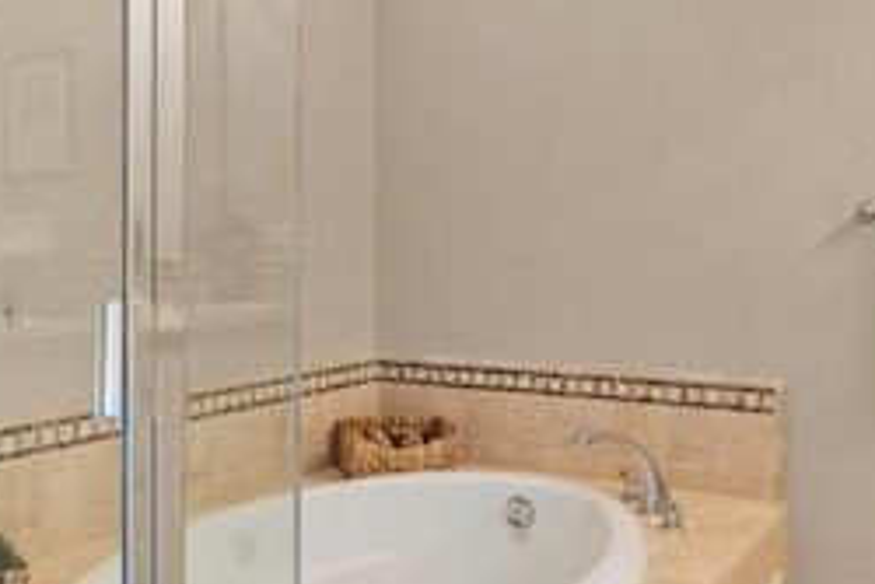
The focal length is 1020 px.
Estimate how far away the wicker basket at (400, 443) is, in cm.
284.2
